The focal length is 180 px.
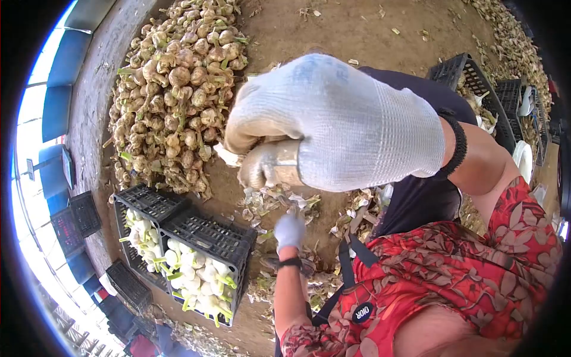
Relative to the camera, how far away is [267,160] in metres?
0.095

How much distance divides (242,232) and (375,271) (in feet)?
1.602

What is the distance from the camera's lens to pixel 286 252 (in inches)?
16.99

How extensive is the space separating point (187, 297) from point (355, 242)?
624 millimetres

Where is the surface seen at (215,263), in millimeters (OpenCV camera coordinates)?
(-231, 264, 465)

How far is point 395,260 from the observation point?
24.5 centimetres

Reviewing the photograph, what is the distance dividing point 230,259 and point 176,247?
0.675 ft

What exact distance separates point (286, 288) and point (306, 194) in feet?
1.067

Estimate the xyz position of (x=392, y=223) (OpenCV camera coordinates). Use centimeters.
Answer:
(20.5, 9.9, 32.7)

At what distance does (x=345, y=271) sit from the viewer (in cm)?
40.0

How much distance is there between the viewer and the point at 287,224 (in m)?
0.501

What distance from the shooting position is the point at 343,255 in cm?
44.5

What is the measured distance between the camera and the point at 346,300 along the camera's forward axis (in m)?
0.238

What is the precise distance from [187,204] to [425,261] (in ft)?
2.493

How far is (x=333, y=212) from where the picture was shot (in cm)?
62.5

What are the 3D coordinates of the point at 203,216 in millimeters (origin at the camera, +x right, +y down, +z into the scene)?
(-347, 161, 636)

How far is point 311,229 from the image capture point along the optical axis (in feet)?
2.135
